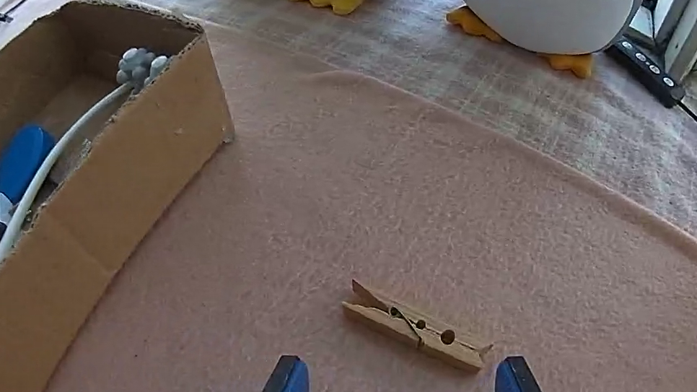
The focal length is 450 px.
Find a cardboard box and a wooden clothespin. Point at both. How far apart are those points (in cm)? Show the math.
Cardboard box: pixel (39, 302), depth ~ 12.9 cm
Wooden clothespin: pixel (380, 312), depth ~ 16.6 cm
Gap across the image ~ 13.1 cm
Depth gap = 16.6 - 12.9 = 3.7 cm
Distance = sqrt(gap across the image**2 + depth gap**2) = sqrt(13.1**2 + 3.7**2) = 13.6 cm
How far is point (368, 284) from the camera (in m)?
0.184
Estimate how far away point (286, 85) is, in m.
0.238
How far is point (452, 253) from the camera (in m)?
0.193
